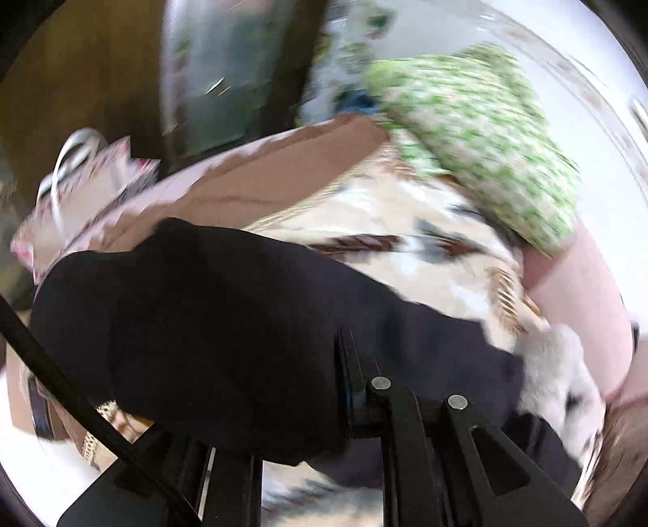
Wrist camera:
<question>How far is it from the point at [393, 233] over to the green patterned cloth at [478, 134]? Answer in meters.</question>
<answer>~0.269 metres</answer>
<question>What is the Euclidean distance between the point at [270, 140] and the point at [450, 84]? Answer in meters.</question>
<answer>~0.379 metres</answer>
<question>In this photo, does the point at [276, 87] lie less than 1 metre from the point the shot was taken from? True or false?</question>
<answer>true</answer>
